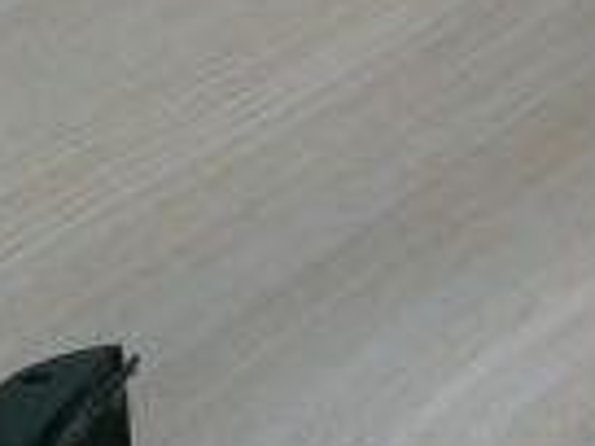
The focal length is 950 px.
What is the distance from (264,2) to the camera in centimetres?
18.9

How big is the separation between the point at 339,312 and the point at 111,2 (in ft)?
0.27

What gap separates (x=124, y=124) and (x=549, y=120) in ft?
0.24

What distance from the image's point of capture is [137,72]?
6.99 inches

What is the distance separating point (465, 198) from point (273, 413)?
5.0 centimetres

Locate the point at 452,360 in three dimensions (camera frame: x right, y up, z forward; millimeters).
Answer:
(23, -20, 138)

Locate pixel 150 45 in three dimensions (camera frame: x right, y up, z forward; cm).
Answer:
(-2.6, 3.2, 18.2)

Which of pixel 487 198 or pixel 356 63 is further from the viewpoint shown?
pixel 356 63

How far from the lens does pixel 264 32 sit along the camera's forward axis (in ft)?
0.60

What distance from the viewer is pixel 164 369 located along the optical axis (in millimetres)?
139

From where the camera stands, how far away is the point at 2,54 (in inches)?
7.14

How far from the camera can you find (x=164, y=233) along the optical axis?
0.506 feet

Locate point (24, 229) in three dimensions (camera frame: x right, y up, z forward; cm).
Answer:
(-4.3, -0.1, 15.6)

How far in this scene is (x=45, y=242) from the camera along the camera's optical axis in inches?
6.06

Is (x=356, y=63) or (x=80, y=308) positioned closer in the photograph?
(x=80, y=308)

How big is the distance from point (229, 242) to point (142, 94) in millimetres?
37

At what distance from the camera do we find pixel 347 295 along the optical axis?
14.6 cm

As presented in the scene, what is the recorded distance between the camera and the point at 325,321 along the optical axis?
5.62 inches

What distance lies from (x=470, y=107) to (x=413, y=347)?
5.2 cm

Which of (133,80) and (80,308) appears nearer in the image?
(80,308)

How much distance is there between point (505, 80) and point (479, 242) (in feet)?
0.12
